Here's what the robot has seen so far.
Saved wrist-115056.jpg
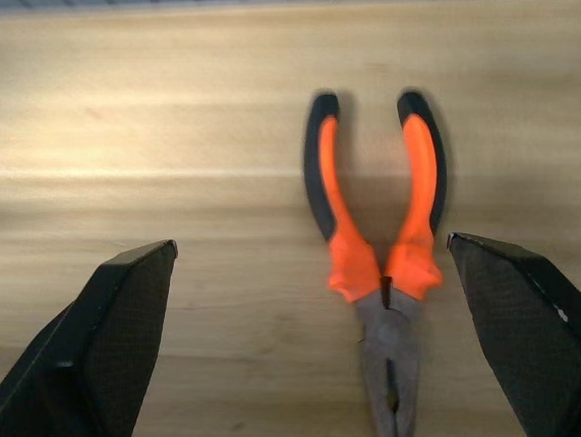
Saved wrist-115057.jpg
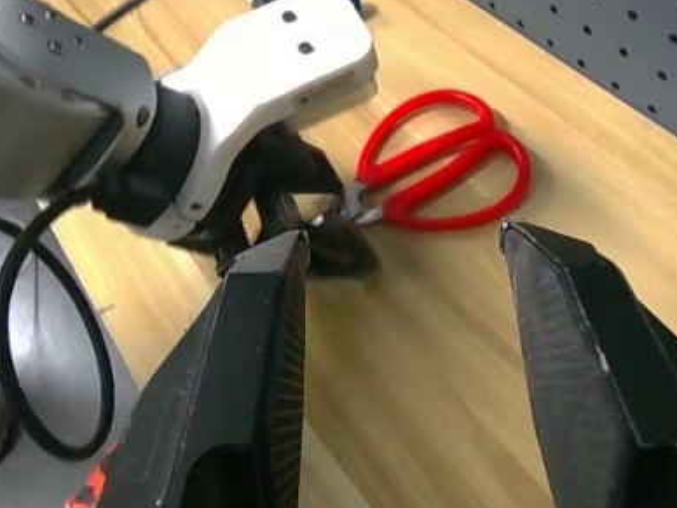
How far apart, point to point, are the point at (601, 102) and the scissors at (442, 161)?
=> 10.3 cm.
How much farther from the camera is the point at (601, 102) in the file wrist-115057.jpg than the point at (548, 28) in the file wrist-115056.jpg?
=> 18.4 cm.
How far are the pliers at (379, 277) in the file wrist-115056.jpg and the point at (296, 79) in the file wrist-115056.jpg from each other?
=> 11.4 cm.
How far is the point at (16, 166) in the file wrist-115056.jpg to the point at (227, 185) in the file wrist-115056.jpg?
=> 11.8 cm.
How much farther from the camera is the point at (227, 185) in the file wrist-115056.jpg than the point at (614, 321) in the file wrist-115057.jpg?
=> 12.3 cm.
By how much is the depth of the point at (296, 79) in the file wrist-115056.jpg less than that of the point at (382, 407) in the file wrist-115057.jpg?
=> 11.6 cm.
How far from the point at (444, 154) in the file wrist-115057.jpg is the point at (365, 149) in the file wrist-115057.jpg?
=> 4.5 cm.
